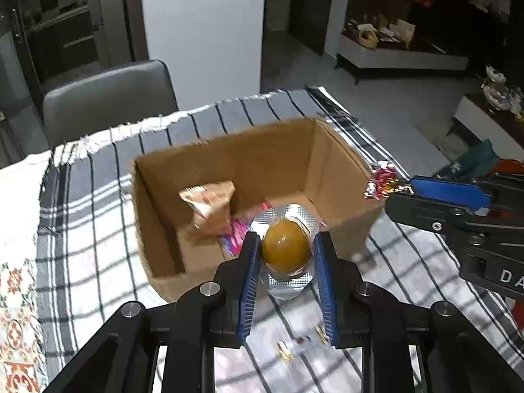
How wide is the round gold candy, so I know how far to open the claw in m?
0.02 meters
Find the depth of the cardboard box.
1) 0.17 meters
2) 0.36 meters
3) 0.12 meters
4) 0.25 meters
2
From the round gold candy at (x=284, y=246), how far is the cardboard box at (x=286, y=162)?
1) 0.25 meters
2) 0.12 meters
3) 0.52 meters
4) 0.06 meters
1
